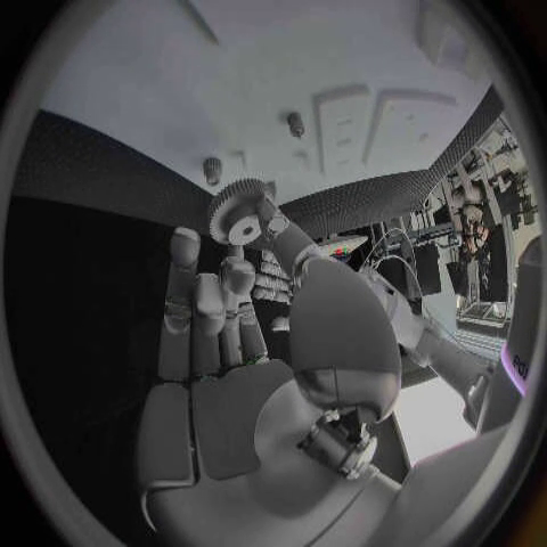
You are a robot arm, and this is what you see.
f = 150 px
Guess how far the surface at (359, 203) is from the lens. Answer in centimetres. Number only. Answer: 34
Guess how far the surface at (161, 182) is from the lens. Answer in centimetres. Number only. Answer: 15
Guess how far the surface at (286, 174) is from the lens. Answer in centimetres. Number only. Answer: 20
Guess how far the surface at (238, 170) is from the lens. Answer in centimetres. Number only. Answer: 17
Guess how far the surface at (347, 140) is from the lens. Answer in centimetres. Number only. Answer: 14
